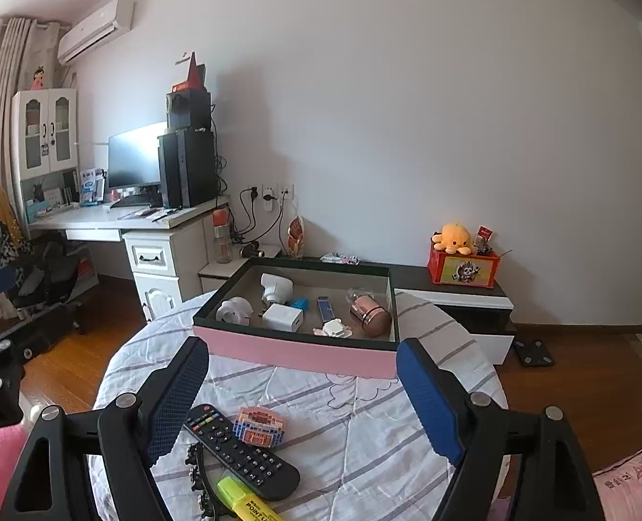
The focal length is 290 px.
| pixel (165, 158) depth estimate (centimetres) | 112 |
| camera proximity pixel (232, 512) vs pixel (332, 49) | pixel (232, 512) |
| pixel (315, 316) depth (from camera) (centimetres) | 47 |
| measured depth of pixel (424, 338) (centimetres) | 42 |
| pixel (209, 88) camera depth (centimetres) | 130 |
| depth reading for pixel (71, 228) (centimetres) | 115 |
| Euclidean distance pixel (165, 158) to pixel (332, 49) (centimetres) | 96 |
